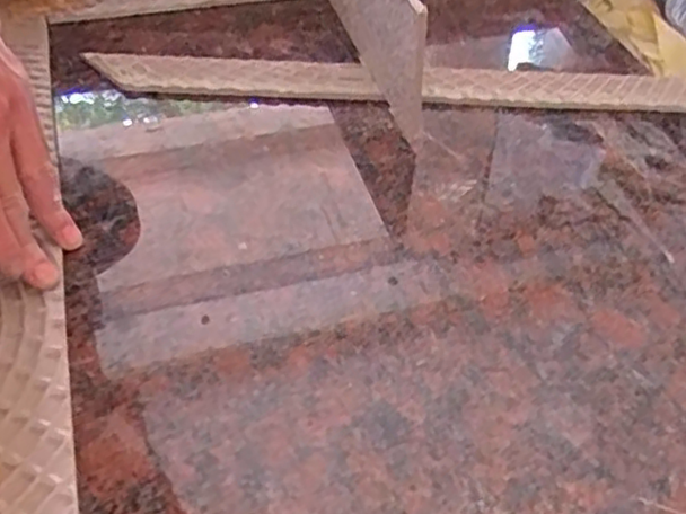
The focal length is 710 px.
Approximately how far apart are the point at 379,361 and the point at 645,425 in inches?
5.72

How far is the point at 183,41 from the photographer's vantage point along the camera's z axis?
63.6 cm

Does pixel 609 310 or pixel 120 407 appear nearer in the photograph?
pixel 120 407

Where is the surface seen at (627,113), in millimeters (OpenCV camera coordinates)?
(231, -117, 566)

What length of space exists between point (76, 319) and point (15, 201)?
7.3 centimetres

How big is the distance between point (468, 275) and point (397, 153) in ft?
0.430

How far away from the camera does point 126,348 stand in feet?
1.316

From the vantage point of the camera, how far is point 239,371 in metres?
0.389

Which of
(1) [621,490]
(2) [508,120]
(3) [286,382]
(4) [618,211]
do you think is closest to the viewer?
(1) [621,490]

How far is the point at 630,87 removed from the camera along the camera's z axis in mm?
590

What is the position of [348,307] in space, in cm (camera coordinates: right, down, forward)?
(0.3, 3.0, 42.5)

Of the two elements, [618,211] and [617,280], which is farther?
[618,211]

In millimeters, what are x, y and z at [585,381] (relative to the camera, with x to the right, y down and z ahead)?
(134, 69, 387)

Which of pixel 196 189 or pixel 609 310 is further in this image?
pixel 196 189

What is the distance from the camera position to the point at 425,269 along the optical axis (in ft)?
1.464

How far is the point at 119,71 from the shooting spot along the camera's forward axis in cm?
59.0

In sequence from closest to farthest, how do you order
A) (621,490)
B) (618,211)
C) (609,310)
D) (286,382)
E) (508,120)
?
(621,490)
(286,382)
(609,310)
(618,211)
(508,120)

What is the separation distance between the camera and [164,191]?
0.497 m

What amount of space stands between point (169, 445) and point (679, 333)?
296 millimetres

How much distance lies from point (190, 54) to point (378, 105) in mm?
176

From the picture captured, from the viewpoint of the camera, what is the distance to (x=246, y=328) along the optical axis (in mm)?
411

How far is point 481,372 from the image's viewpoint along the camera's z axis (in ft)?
1.280

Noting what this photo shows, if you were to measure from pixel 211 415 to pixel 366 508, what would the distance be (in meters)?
0.094
